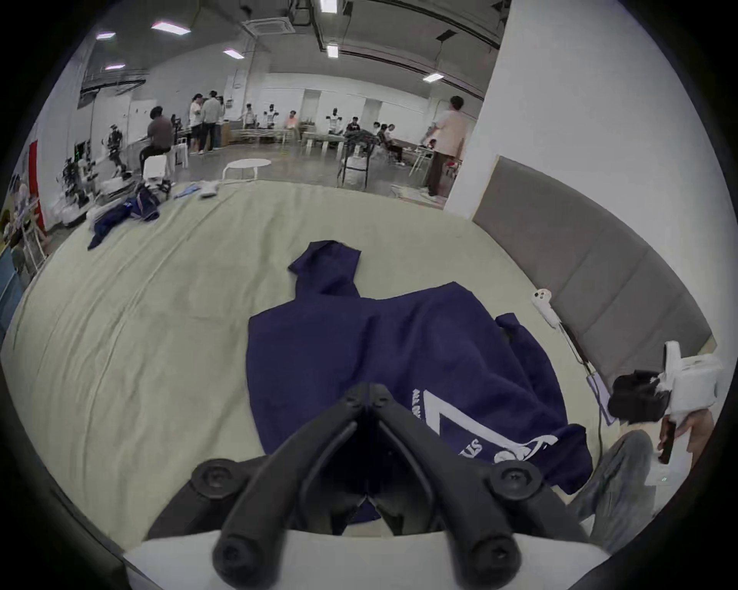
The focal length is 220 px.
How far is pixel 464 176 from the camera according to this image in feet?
3.996

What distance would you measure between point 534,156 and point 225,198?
4.171ft

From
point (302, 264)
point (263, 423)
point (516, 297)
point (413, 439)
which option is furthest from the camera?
point (516, 297)

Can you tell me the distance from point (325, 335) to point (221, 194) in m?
0.699

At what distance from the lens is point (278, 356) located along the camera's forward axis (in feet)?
0.820

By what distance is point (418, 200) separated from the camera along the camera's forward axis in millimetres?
2819

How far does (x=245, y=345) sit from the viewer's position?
26.0 cm

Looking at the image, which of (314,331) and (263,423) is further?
(314,331)

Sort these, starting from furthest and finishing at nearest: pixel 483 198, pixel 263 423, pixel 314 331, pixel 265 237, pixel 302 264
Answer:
pixel 483 198 → pixel 265 237 → pixel 302 264 → pixel 314 331 → pixel 263 423

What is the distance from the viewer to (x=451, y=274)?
52.5 cm

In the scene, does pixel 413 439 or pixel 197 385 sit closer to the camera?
pixel 413 439

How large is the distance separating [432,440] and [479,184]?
138.1cm

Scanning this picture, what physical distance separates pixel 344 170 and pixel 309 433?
3.098 meters

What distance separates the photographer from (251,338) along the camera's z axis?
26.2 cm

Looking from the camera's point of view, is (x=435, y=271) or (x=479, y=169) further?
(x=479, y=169)

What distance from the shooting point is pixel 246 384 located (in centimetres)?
22.4

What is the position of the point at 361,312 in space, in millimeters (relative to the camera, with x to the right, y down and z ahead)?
(-13, 24, 323)

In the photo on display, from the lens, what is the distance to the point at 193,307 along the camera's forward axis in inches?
10.79

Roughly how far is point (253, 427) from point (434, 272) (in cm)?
47.4

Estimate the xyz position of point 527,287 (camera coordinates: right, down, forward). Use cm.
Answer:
(53.2, -2.9, 61.2)

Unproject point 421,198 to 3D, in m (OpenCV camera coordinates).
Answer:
(0.745, -1.409, 2.922)

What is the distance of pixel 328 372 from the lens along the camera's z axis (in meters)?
0.235

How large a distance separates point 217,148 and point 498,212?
22.006 feet
